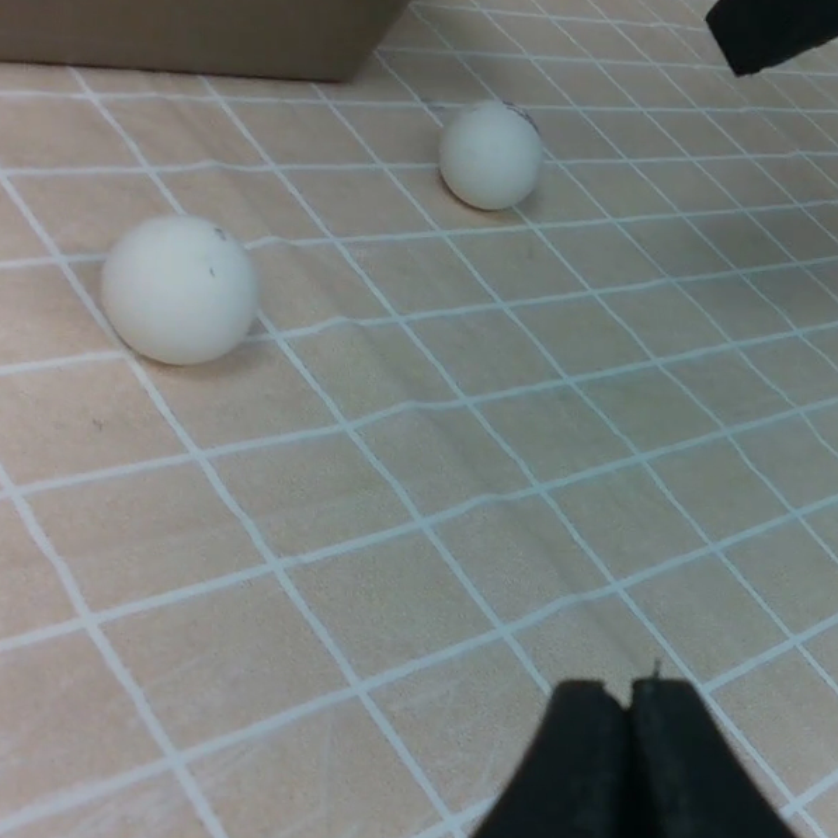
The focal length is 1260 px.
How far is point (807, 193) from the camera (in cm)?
65.1
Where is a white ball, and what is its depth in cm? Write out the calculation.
Position in the image: (181, 285)
Edges: (101, 289), (257, 289)
Size in pixels = 257 − 101 = 156 px
Real size ≈ 3.8 cm
Distance from the camera = focal length × real size ÷ size in pixels = 1260 × 3.8 ÷ 156 = 30.7 cm
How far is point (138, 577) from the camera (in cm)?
28.8
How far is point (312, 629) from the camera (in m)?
0.30
